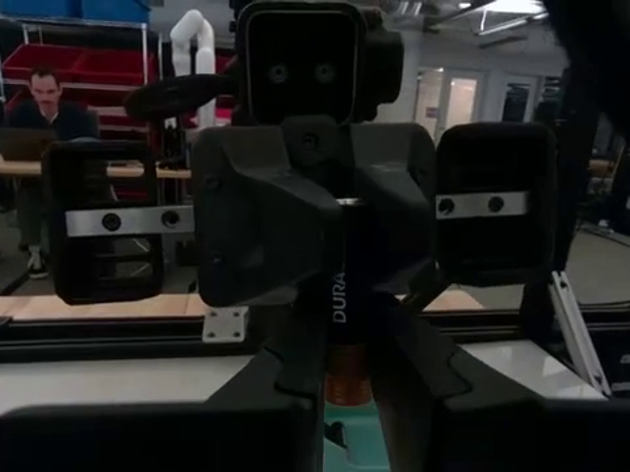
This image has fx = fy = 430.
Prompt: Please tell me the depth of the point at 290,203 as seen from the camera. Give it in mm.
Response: Depth: 96 mm.

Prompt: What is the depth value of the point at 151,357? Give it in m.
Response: The point at 151,357 sits about 0.493 m away.

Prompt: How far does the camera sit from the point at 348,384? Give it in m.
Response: 0.094 m or so.

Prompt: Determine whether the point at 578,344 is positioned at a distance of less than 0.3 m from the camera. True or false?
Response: False

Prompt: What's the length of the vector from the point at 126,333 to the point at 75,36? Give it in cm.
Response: Around 358.9 cm, point to point.

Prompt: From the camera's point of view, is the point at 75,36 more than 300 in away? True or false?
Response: False

